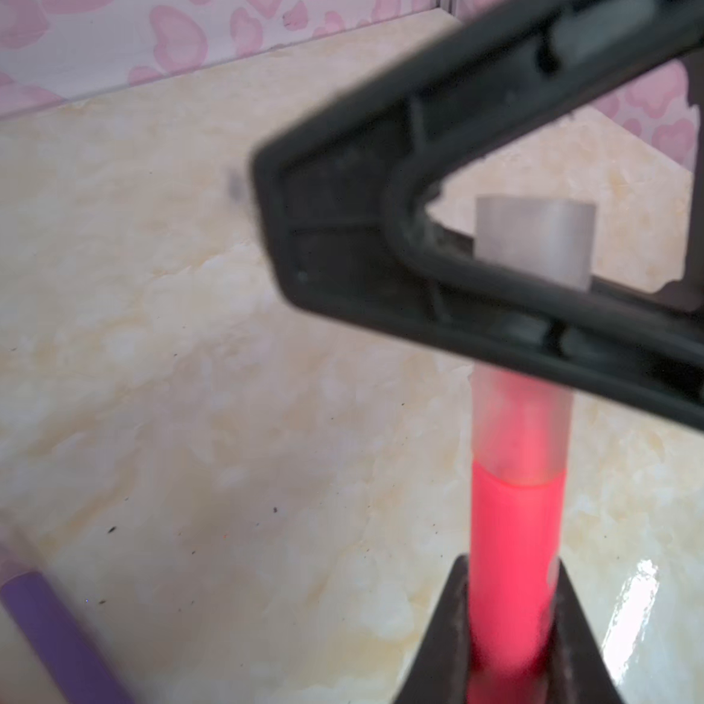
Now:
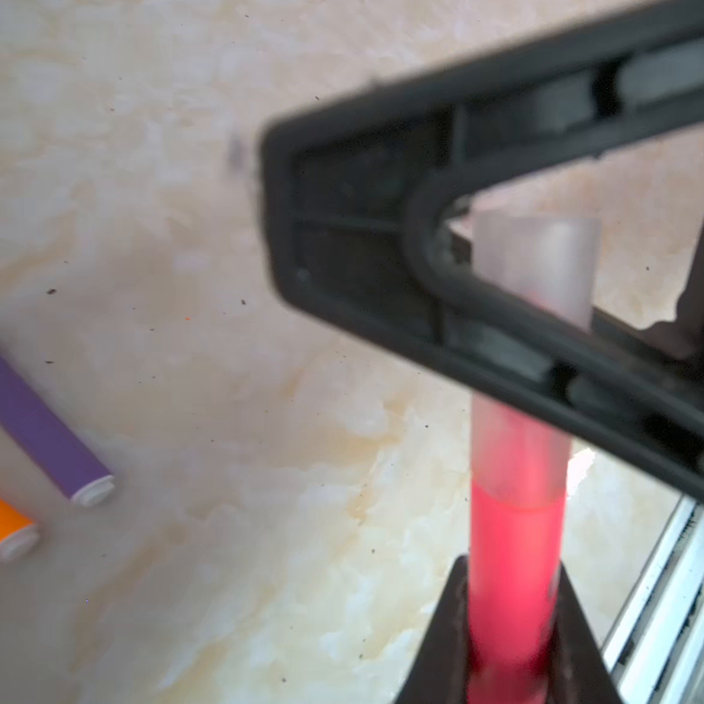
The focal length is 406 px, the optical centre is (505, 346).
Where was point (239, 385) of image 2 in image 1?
[269, 597]
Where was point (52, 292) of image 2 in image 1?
[112, 529]
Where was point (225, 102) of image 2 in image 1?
[264, 328]
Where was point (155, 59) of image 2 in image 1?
[211, 305]
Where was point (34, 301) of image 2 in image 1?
[97, 542]
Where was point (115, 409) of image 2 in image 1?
[155, 643]
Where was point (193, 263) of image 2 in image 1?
[233, 479]
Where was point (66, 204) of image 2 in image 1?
[132, 445]
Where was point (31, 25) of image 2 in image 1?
[121, 301]
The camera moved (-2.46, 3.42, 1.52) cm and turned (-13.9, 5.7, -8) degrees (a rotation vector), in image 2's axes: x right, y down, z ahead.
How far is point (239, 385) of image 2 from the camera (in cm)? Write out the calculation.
In image 1: (269, 597)
Lens distortion: small, but non-square pixels can throw off triangulation
Depth ≈ 21.7 cm
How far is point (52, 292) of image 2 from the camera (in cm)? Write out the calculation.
In image 1: (112, 529)
Lens distortion: small, but non-square pixels can throw off triangulation
Depth ≈ 19.9 cm
